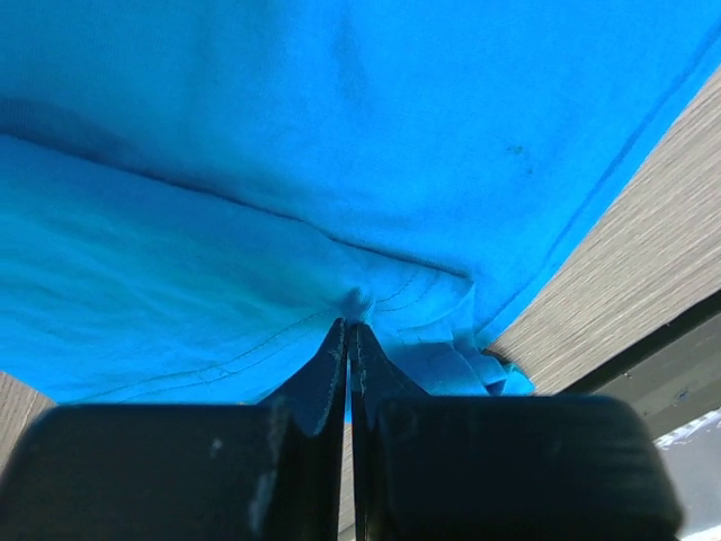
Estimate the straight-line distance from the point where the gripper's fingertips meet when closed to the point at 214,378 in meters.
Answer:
0.06

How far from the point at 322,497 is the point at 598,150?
13.1cm

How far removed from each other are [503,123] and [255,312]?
99 millimetres

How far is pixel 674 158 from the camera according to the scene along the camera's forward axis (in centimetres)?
14.8

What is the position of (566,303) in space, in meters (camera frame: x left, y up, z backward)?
(-0.089, -0.013, -0.193)

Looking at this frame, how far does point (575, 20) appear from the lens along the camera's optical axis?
11.1cm

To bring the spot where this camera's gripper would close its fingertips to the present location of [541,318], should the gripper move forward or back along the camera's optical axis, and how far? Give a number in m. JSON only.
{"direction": "forward", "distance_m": 0.047}

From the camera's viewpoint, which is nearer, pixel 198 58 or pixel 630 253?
pixel 198 58

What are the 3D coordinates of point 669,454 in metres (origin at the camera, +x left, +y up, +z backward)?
(-0.235, -0.139, -0.334)

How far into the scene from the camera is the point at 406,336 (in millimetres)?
173

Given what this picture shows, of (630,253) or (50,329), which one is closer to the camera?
(50,329)

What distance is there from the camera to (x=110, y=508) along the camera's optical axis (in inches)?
1.15

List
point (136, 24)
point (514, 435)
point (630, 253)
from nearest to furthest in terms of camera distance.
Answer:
point (514, 435)
point (136, 24)
point (630, 253)

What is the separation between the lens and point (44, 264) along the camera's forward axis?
12.4 centimetres

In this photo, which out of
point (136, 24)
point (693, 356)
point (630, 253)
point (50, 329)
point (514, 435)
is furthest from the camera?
point (693, 356)

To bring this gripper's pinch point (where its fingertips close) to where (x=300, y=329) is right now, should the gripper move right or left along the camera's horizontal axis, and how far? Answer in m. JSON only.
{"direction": "left", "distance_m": 0.019}

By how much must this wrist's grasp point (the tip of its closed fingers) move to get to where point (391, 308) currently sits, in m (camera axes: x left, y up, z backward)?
(-0.014, 0.006, -0.010)

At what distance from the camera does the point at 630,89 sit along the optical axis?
12.6cm

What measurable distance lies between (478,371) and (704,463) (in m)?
0.33

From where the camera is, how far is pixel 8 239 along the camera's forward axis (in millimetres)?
115

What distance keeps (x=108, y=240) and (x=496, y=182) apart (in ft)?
0.38

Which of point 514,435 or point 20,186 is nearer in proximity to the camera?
point 514,435

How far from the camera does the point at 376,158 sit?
0.419ft

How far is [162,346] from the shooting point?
156mm

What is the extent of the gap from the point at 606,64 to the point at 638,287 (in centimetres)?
11.1

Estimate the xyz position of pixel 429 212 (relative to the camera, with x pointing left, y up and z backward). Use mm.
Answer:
(-22, 20, -143)
